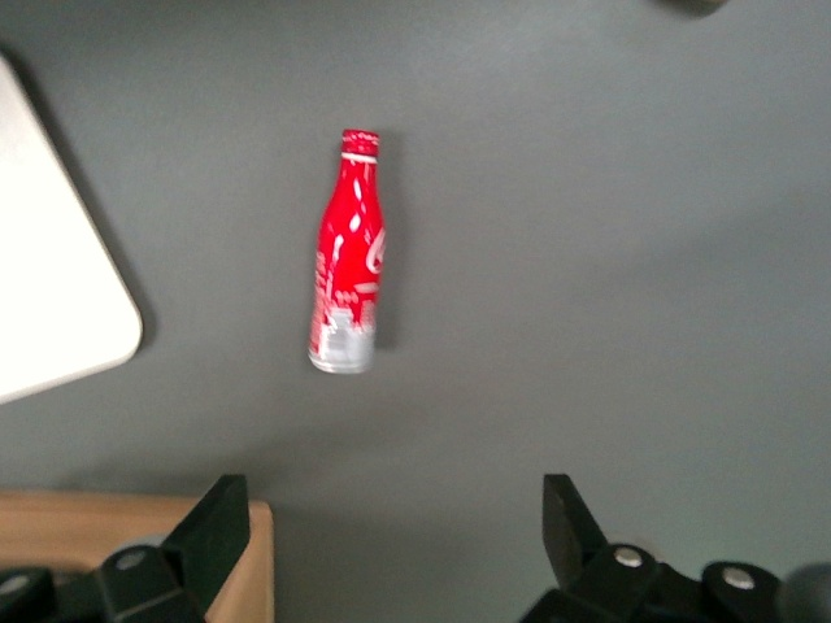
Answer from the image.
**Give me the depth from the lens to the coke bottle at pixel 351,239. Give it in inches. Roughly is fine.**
15 in

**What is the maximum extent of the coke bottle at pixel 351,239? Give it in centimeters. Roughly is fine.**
19 cm

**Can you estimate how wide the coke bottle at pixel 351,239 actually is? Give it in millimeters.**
49 mm

